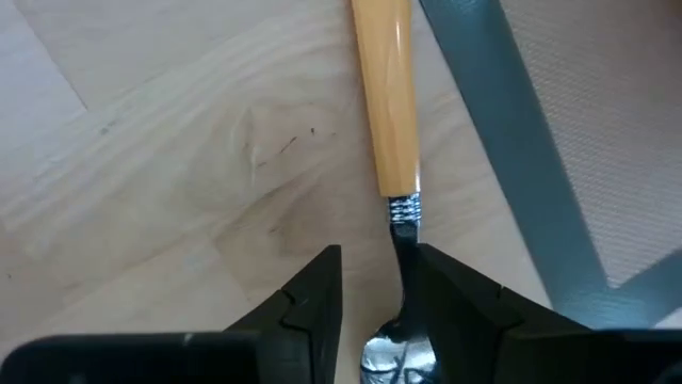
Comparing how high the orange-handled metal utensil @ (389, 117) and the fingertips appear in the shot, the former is higher.
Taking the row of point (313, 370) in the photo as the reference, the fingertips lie above it.
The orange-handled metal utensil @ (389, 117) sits 4 inches from the camera.
